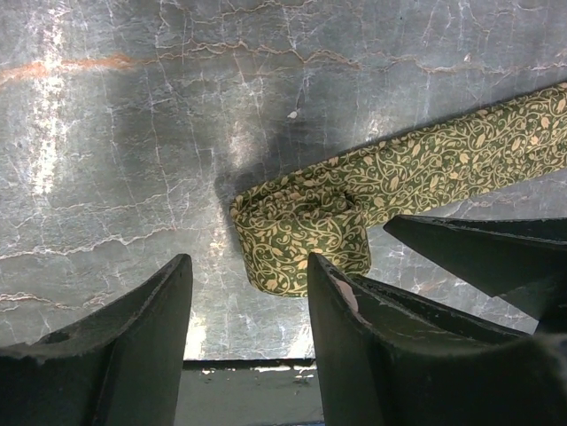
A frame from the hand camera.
Is point (x=415, y=218) at less than 4 inches from the camera? Answer: no
What distance is point (x=18, y=240) from the camera at? Answer: 6.8 inches
How far is point (x=214, y=136) from where the picture was taken? Answer: 7.3 inches
depth of point (x=120, y=313) Answer: 3.3 inches
If I'm looking through this camera, how far away is point (x=469, y=232)? Answer: 6.3 inches
